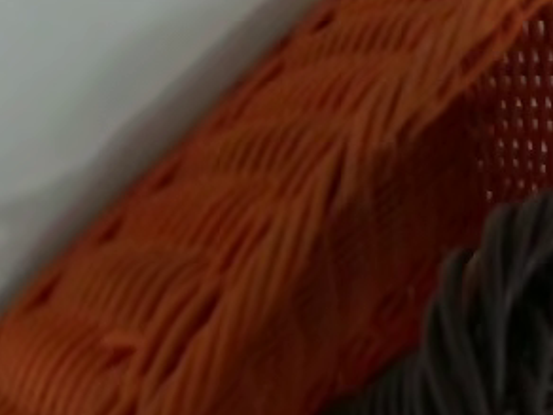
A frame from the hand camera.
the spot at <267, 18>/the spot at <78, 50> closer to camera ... The spot at <78, 50>.
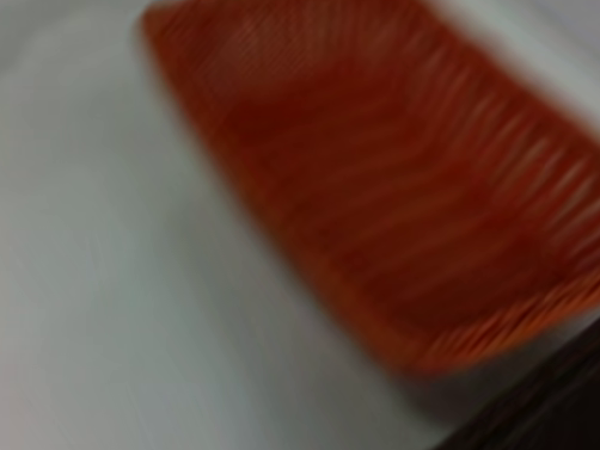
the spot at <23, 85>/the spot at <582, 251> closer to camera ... The spot at <582, 251>.
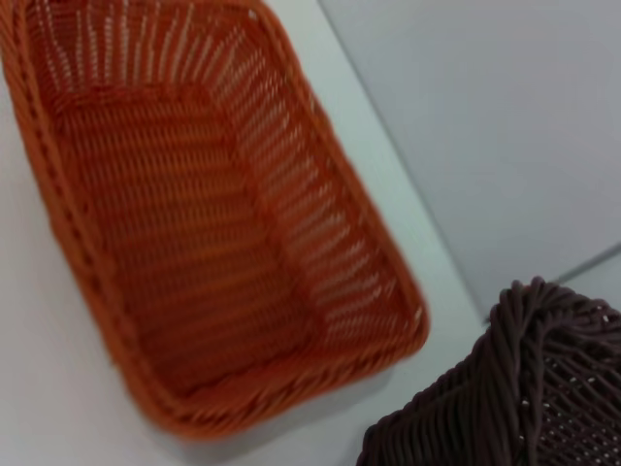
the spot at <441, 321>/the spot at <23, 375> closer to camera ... The spot at <23, 375>.
